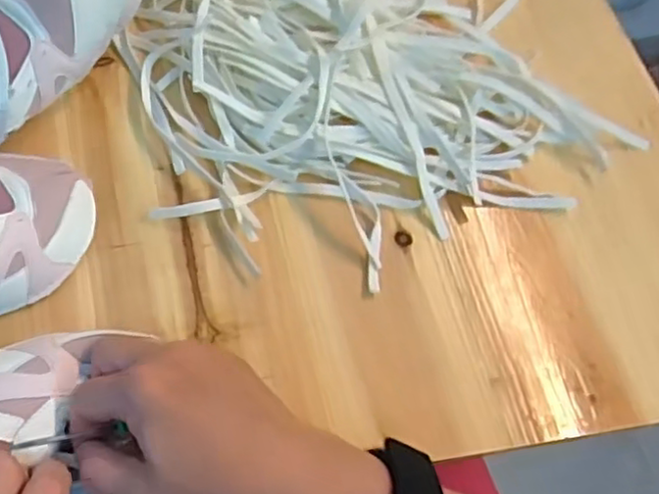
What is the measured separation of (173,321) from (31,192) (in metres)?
0.11

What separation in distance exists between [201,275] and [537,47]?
297 mm

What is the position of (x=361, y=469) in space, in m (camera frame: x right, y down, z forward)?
(0.012, 0.096, 0.301)

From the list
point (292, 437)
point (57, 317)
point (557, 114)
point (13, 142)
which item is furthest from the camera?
point (557, 114)

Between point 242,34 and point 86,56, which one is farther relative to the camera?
point 242,34

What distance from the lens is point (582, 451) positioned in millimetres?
1269

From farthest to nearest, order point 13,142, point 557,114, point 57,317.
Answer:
1. point 557,114
2. point 13,142
3. point 57,317

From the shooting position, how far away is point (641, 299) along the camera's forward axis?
0.46 m

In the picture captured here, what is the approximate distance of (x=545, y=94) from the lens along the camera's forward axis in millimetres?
479

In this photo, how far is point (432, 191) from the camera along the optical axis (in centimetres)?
44.0

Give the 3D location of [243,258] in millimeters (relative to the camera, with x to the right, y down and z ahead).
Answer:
(-51, 7, 393)

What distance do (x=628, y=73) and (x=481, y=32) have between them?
0.10 metres

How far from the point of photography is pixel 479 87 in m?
0.46

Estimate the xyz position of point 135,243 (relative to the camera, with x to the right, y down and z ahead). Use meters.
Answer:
(-0.115, -0.002, 0.391)

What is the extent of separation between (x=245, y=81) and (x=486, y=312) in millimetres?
200

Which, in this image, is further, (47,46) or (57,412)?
(47,46)

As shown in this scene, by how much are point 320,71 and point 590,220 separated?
195 mm

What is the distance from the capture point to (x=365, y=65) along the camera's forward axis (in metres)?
0.44

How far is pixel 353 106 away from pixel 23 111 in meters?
0.20

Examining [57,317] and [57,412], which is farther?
[57,317]

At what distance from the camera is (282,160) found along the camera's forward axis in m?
0.43

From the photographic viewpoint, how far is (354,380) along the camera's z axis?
38.5 cm

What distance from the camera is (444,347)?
0.41 m
